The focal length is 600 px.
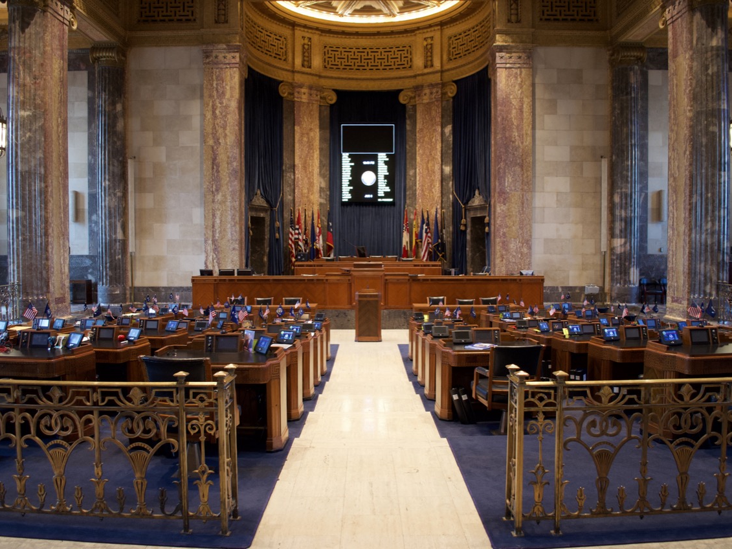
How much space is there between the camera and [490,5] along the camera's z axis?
1717 centimetres

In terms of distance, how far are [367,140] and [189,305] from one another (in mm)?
9257

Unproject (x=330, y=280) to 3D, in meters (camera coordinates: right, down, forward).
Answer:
(-0.87, 0.15, 14.61)

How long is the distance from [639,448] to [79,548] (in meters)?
4.57

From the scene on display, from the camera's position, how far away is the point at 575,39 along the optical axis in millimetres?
16495

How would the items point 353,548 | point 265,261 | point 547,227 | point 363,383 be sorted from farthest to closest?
point 265,261 > point 547,227 > point 363,383 > point 353,548

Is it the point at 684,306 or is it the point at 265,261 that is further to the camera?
the point at 265,261

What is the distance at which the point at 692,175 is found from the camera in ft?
37.5

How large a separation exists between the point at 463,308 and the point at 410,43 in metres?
13.1

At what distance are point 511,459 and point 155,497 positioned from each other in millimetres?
2522

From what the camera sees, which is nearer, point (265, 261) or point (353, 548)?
point (353, 548)

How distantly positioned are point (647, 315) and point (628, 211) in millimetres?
6521

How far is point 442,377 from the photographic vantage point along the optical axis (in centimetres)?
658

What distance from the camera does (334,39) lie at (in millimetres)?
20973

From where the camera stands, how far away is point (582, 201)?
55.0ft

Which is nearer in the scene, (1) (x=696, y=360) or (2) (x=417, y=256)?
(1) (x=696, y=360)

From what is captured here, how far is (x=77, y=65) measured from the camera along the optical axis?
661 inches

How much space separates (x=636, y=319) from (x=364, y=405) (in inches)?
161

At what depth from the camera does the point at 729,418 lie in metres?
4.07

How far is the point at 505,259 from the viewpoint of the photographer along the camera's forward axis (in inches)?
652

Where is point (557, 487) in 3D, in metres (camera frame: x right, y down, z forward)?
(1.19, 1.32, 3.73)

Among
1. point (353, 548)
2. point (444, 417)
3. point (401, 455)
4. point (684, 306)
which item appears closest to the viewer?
point (353, 548)

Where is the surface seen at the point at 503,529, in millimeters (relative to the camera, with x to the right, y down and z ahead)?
(870, 1613, 3804)
